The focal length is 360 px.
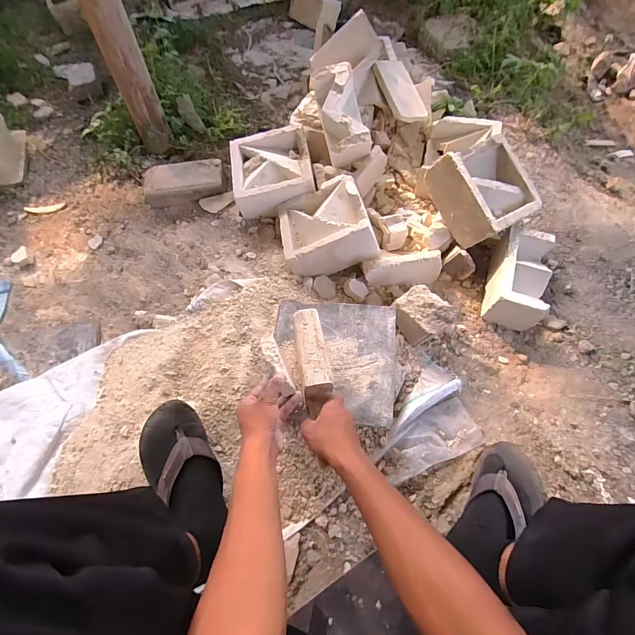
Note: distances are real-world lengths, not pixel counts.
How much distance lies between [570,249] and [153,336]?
0.991m

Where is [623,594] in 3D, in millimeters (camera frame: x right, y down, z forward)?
(249, 225, 291)

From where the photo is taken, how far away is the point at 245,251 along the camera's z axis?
0.907m

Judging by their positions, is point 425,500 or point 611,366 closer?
point 425,500

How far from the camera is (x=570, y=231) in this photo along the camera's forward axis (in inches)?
34.66

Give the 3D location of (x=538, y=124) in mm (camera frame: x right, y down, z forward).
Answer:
(665, -579, 1075)

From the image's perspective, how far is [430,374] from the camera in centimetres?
74.2

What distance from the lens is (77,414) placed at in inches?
28.27

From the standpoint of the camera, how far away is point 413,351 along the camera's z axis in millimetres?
772

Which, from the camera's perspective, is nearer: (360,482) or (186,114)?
(360,482)

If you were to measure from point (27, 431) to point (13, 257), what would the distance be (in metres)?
0.483

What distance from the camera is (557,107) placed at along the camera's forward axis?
116.2cm

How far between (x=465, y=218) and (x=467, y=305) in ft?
0.643

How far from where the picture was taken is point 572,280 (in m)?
0.828

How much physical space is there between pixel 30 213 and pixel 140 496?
38.79 inches

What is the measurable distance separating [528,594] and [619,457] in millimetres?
394

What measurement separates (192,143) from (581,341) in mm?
1137

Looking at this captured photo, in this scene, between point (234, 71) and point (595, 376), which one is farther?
point (234, 71)

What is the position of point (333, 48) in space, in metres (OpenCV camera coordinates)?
(0.045, -0.753, 1.002)

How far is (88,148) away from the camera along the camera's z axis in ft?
3.739

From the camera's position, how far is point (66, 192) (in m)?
1.062

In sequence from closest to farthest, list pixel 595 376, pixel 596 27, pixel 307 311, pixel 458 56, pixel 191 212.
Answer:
pixel 307 311 → pixel 595 376 → pixel 191 212 → pixel 458 56 → pixel 596 27

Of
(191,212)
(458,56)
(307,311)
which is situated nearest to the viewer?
(307,311)
